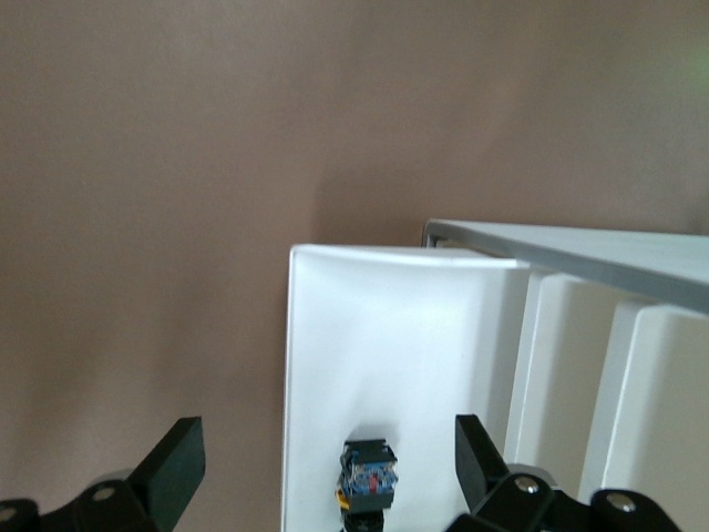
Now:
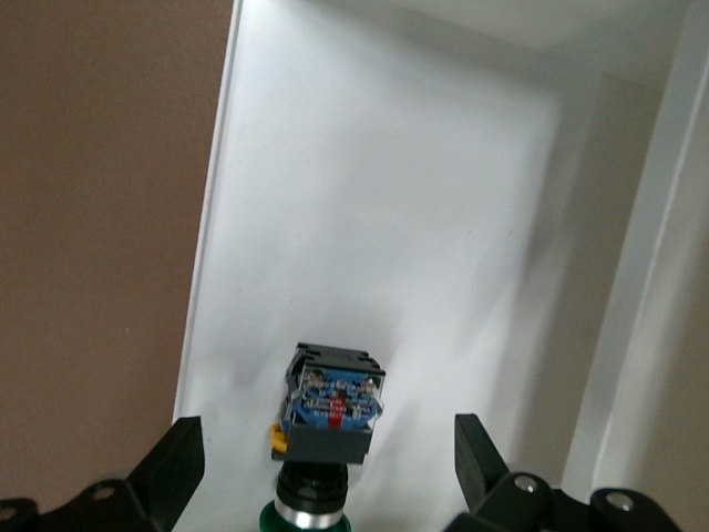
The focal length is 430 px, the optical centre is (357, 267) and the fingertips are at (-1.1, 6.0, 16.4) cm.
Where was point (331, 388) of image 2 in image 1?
[369, 473]
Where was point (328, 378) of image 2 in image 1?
[366, 468]
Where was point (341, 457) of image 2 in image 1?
[379, 506]
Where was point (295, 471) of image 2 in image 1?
[354, 517]
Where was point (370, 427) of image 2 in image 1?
[393, 488]
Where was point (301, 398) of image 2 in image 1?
[353, 480]
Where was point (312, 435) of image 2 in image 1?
[362, 498]
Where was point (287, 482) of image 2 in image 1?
[350, 523]
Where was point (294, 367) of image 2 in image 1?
[346, 461]
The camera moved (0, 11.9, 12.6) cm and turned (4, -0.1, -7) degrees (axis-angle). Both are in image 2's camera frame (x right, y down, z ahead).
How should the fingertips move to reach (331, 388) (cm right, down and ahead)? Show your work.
Match in image 1: (369, 473)
Lens distortion: small
Without the rotation = (369, 473) rotated by (-4, 0.1, 7) degrees = (342, 511)
Shift in y = 511 − 388 = 123 px
Pixels from centre = 511 − 267 = 244 px
Depth = (focal length × move down − pixels from centre × move ahead) / shift = (430 × 11.9 − 244 × 12.6) / 123 = (5117 − 3074.4) / 123 = 2042.6 / 123 = 16.6 cm
Right of the camera = (x − centre x) × depth / focal length = (331 − 357) × 16.6 / 430 = -1.0 cm
Down from the camera = (y − centre y) × depth / focal length = (388 − 267) × 16.6 / 430 = 4.7 cm
From the fingertips = (right, down, depth) − fingertips = (-1.0, 4.7, 16.6) − (-1.1, 6.0, 16.4) = (0.1, -1.3, 0.2) cm
Is that point where the fingertips would close? maybe
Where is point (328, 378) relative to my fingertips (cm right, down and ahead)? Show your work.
Match in image 1: (366, 468)
Lens distortion: small
Without the rotation = (366, 468) rotated by (-4, 0.1, 7) degrees = (340, 505)
Shift in y = 505 − 378 = 127 px
Pixels from centre = 505 − 267 = 238 px
Depth = (focal length × move down − pixels from centre × move ahead) / shift = (430 × 11.9 − 238 × 12.6) / 127 = (5117 − 2998.8) / 127 = 2118.2 / 127 = 16.7 cm
Right of the camera = (x − centre x) × depth / focal length = (328 − 357) × 16.7 / 430 = -1.1 cm
Down from the camera = (y − centre y) × depth / focal length = (378 − 267) × 16.7 / 430 = 4.3 cm
From the fingertips = (right, down, depth) − fingertips = (-1.1, 4.3, 16.7) − (-1.1, 6.0, 16.4) = (0.0, -1.7, 0.3) cm
Is that point where the fingertips would close? maybe
